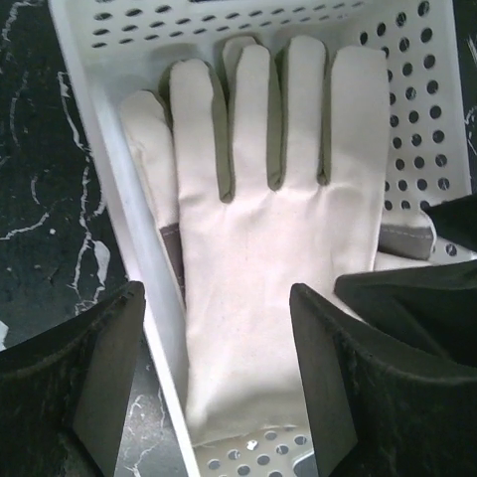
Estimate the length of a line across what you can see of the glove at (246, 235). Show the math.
Physical span ≈ 14.6 cm
Edges: (168, 250), (381, 211)
Span in the image = √((381 - 168)² + (250 - 211)²) = 217 px
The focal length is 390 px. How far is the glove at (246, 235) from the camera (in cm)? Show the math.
Distance = focal length × physical span / span in the image = 390 × 14.6 / 217 = 26.2 cm
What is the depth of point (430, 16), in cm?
22.0
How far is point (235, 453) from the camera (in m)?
0.262
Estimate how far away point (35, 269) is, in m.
0.230
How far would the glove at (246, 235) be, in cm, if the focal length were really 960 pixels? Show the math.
Distance = focal length × physical span / span in the image = 960 × 14.6 / 217 = 64.6 cm
